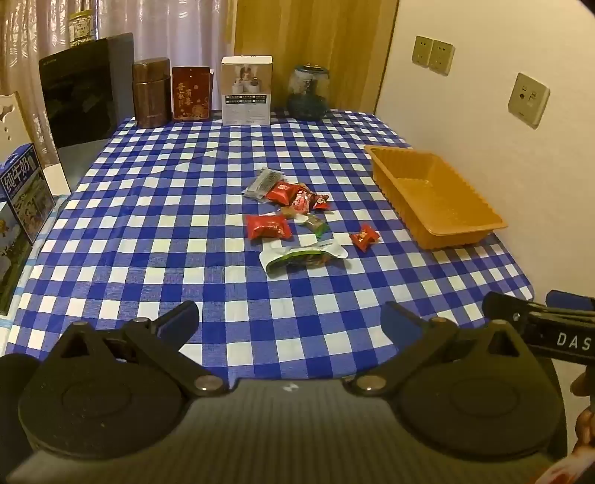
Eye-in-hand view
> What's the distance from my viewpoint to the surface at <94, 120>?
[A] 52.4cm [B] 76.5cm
[B]
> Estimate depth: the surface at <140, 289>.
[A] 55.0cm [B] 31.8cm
[B]
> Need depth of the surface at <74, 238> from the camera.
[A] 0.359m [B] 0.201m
[A]
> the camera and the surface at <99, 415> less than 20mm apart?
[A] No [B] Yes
[A]
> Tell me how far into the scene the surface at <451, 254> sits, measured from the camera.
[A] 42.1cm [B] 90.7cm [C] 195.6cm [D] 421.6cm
[A]
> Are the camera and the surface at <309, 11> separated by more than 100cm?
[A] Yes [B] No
[B]
